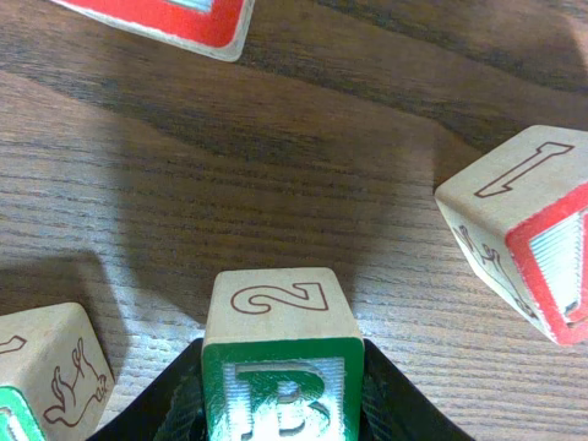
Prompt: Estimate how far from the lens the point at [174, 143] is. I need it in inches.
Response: 3.5 inches

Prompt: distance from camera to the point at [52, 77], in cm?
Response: 8.1 centimetres

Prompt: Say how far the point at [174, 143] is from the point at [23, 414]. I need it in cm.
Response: 6.1 centimetres

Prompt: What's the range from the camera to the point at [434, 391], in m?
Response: 0.119 metres

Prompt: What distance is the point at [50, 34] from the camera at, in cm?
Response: 7.9 centimetres

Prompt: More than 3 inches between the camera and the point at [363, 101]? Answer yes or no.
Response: yes

